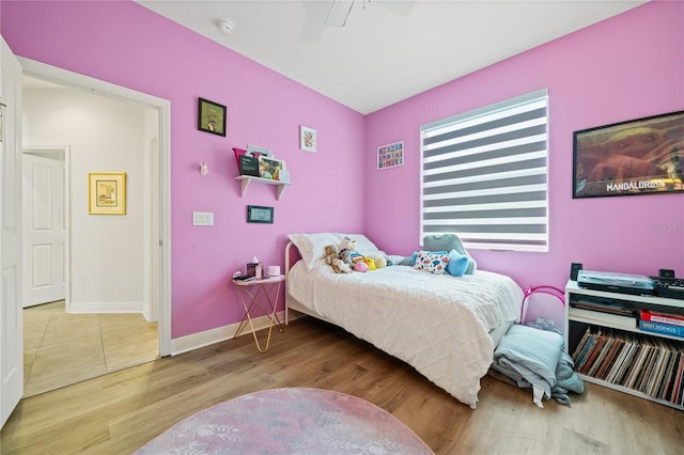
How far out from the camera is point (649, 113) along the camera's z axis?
75.3 inches

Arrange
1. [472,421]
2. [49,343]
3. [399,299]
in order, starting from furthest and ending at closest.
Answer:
[49,343] → [399,299] → [472,421]

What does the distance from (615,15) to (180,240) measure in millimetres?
3952

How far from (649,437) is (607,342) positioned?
596 mm

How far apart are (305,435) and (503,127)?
3087 mm

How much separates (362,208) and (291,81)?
1.90 m

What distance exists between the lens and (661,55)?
1.87 metres

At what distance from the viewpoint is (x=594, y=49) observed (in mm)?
2119

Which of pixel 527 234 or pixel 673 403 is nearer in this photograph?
pixel 673 403

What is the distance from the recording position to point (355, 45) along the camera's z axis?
7.79ft

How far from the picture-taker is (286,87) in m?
2.91

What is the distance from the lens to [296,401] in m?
1.50

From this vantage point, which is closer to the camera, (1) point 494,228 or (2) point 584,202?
(2) point 584,202

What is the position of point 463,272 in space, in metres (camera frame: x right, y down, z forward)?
(1.11, 0.42, 2.35)

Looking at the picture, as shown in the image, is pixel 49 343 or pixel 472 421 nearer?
pixel 472 421

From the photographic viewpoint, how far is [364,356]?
84.5 inches

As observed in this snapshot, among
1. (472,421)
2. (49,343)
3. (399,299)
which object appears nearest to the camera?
(472,421)

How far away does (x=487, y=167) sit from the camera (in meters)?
2.74

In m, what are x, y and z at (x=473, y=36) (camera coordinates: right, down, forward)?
(1.16, -1.68, 2.27)

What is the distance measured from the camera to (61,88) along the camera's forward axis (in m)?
3.16

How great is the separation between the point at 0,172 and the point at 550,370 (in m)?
3.25

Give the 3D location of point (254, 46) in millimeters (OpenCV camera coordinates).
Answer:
(-821, -1707, 2422)

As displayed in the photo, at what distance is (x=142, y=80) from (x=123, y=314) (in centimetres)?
272
